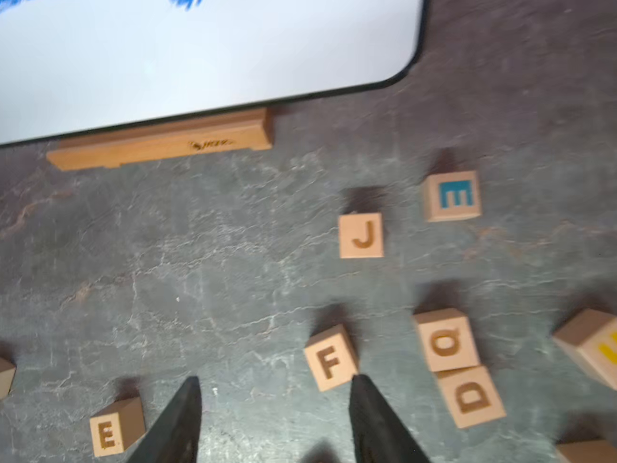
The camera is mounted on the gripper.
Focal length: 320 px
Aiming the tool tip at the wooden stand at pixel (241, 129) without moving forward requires 24 millimetres left and 37 millimetres up.
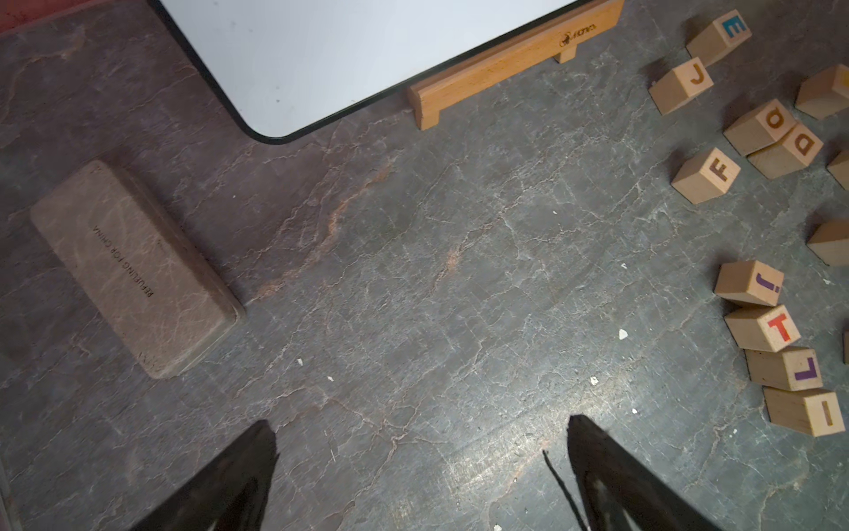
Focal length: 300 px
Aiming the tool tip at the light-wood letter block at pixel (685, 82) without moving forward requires 243 millimetres right and 104 millimetres up.
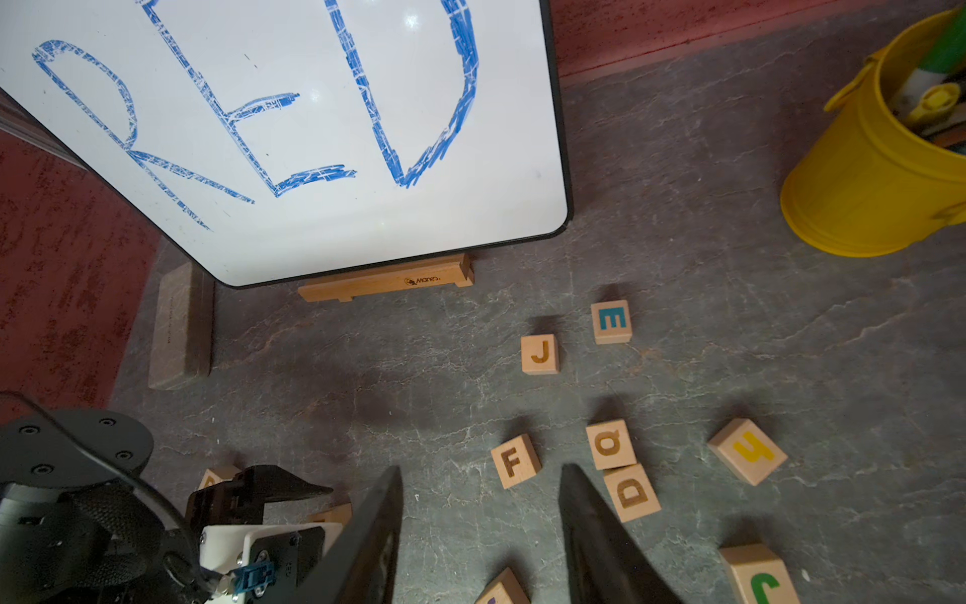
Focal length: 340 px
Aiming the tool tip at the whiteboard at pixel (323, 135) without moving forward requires 120 millimetres left and 75 millimetres up.
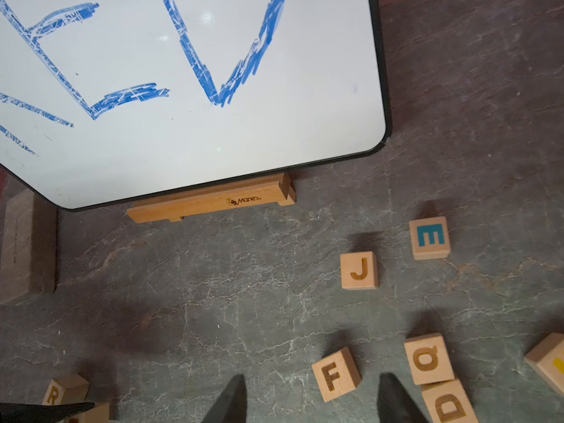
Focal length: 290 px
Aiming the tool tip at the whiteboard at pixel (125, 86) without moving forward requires 150 millimetres left and 79 millimetres up.
